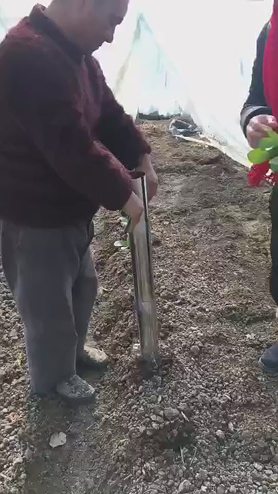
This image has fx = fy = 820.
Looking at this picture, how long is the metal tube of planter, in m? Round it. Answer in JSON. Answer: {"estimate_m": 0.7}
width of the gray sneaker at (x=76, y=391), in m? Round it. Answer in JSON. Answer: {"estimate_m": 0.1}
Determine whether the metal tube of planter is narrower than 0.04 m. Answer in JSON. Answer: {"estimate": false}
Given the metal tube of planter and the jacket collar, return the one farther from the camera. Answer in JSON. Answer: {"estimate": "metal tube of planter"}
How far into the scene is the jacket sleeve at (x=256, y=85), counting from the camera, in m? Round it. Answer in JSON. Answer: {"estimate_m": 3.2}
